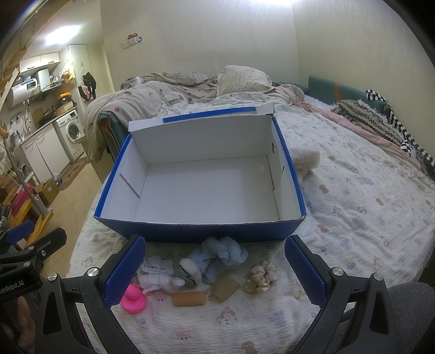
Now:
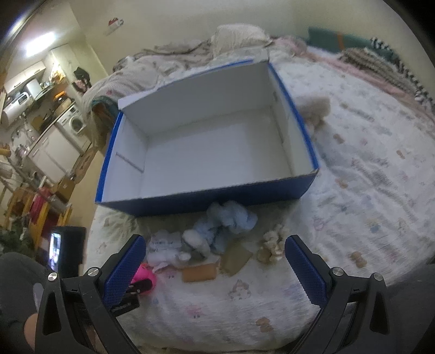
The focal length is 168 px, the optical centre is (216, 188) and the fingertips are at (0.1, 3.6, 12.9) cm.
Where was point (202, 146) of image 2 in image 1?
[199, 184]
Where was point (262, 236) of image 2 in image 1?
[250, 270]
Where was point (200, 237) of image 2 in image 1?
[196, 265]
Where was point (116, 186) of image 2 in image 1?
[115, 206]
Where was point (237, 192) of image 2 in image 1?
[234, 230]
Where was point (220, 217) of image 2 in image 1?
[216, 250]
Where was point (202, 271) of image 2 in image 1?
[193, 297]
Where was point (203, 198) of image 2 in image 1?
[201, 231]
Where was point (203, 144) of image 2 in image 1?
[201, 182]
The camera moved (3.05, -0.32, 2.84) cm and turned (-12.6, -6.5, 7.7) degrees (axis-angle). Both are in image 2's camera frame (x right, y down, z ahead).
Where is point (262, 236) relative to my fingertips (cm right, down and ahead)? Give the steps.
Match in image 1: (250, 270)
Lens distortion: too large to triangulate
Depth ≈ 24.0 cm
Right of the camera ≈ 7.0 cm
Down from the camera ≈ 7.2 cm
From the fingertips = (right, down, depth) − fingertips = (7.0, 7.2, 24.0) − (0.1, 3.6, 12.9) = (6.9, 3.6, 11.1) cm
Would the fingertips close on that exact spot? no
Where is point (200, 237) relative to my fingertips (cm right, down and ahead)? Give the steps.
Match in image 1: (196, 265)
Lens distortion: small
Corrected for the turn = (196, 265) rotated by (12.6, 6.5, -7.7) degrees = (223, 224)
Disparity in x = 223 − 200 = 23 px
Pixels from centre = 223 − 216 = 7 px
Depth = (focal length × move right − pixels from centre × move ahead) ÷ disparity = (168 × 3.05 − 7 × 2.84) ÷ 23 = (512.4 − 19.88) ÷ 23 = 492.52 ÷ 23 = 21.4 cm
Right of the camera ≈ -2.0 cm
Down from the camera ≈ 6.4 cm
From the fingertips = (right, down, depth) − fingertips = (-2.0, 6.4, 21.4) − (0.1, 3.6, 12.9) = (-2.1, 2.8, 8.5) cm
Would the fingertips close on that exact spot? no
